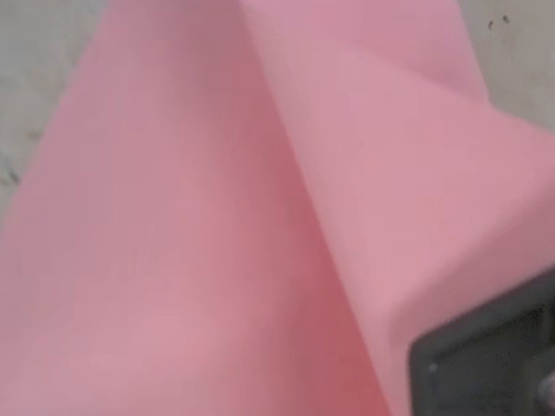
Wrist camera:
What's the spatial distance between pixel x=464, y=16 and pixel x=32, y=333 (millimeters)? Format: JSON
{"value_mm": 121}
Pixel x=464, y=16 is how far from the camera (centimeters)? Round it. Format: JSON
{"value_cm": 15}
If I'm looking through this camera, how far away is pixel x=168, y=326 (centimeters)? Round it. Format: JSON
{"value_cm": 9}
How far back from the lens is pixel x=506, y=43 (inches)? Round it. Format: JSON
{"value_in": 6}
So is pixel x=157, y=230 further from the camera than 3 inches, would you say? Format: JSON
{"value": true}
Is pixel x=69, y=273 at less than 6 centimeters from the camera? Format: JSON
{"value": false}
